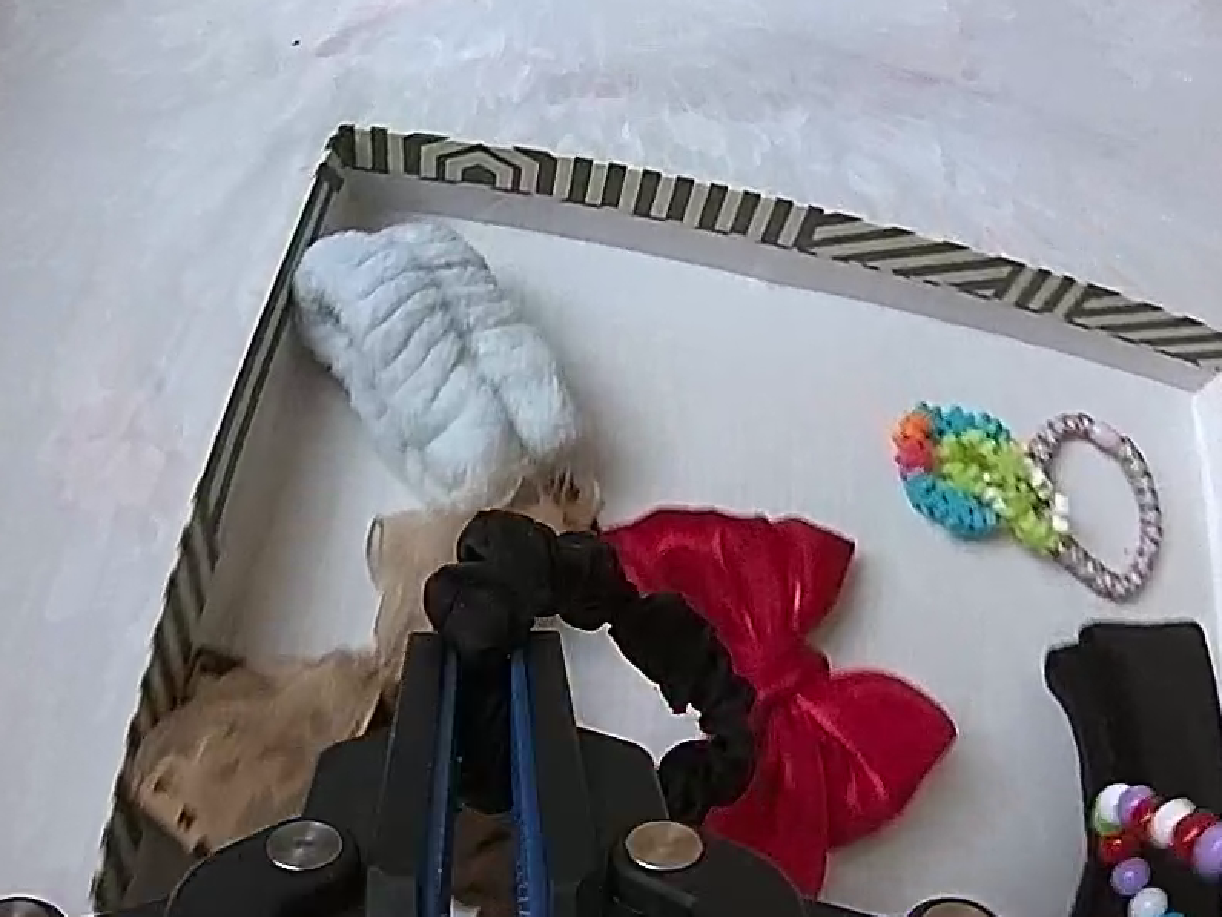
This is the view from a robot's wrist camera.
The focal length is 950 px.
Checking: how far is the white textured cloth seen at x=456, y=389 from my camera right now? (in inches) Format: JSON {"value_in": 9.2}
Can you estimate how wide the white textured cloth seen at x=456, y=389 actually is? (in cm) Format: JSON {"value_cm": 5.0}
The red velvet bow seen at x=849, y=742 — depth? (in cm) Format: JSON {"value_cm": 20.5}
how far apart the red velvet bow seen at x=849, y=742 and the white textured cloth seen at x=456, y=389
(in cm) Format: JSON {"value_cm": 13.0}
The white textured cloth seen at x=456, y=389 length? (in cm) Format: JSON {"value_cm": 7.9}
